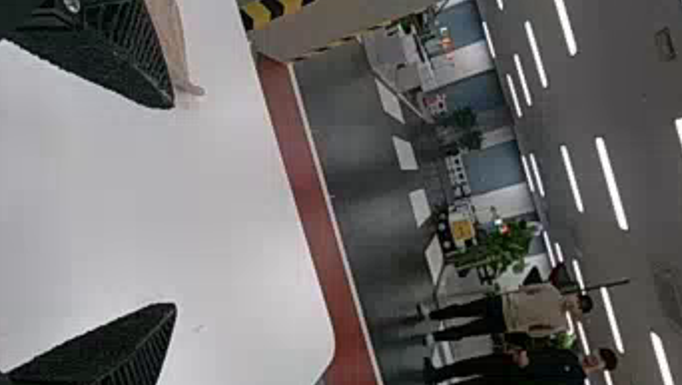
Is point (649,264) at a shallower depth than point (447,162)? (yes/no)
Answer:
Yes
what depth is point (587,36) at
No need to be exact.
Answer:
5.1 m
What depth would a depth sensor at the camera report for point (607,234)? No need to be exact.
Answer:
6.5 m
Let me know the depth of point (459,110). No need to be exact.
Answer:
10.7 m
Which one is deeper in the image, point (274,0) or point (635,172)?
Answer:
Point (635,172)
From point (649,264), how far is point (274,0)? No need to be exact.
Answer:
5.2 m
